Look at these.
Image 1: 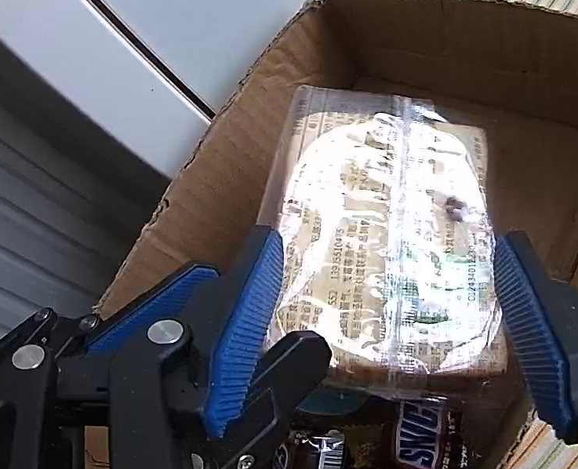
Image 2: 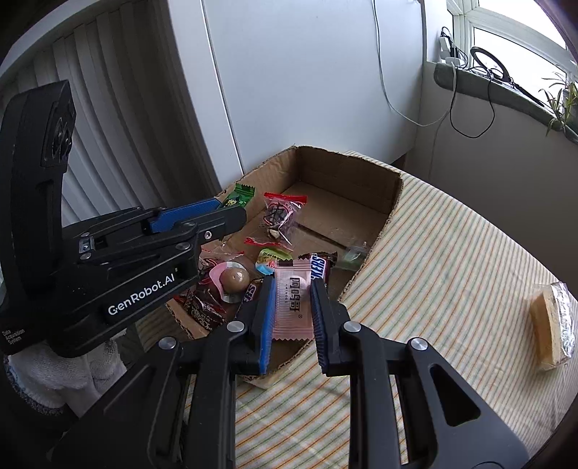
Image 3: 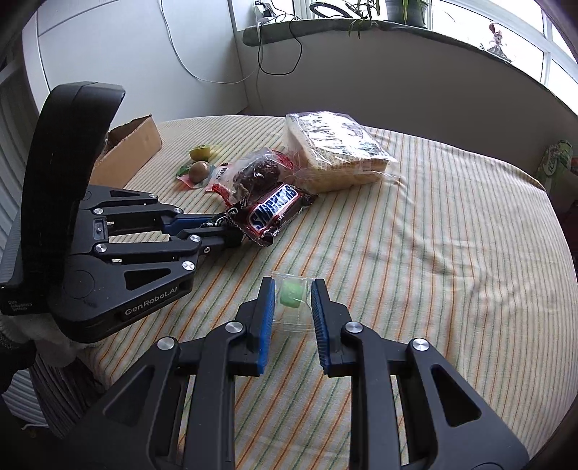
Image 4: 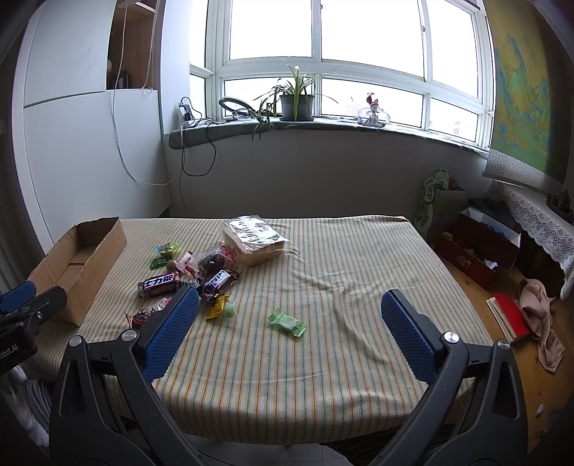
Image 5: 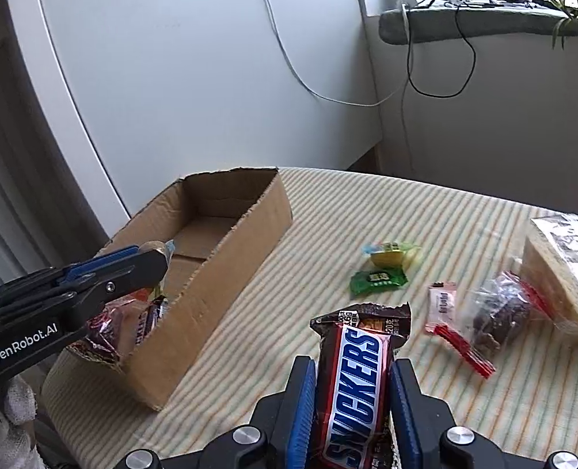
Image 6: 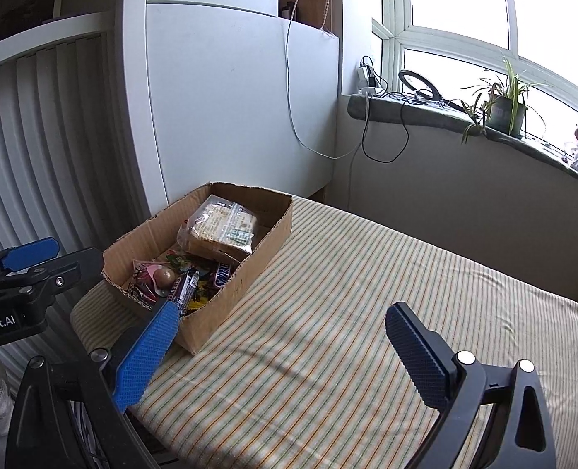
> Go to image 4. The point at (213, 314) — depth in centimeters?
25.8 centimetres
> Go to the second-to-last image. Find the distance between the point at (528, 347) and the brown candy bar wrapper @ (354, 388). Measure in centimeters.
17.1 centimetres
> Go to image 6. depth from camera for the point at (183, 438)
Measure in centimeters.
15.5 centimetres
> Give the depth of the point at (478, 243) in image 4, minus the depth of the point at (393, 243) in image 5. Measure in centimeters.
31.6 centimetres
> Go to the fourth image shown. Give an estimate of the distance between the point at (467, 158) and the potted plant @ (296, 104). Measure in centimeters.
83.4 centimetres
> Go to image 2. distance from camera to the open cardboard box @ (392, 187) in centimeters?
24.6 centimetres
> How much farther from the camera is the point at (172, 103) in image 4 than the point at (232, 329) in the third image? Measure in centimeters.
70.5 centimetres
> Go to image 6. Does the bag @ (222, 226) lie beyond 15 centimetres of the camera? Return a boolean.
true
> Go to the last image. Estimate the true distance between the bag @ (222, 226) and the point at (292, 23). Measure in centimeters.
50.9 centimetres
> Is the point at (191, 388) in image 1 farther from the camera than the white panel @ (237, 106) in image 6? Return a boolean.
false
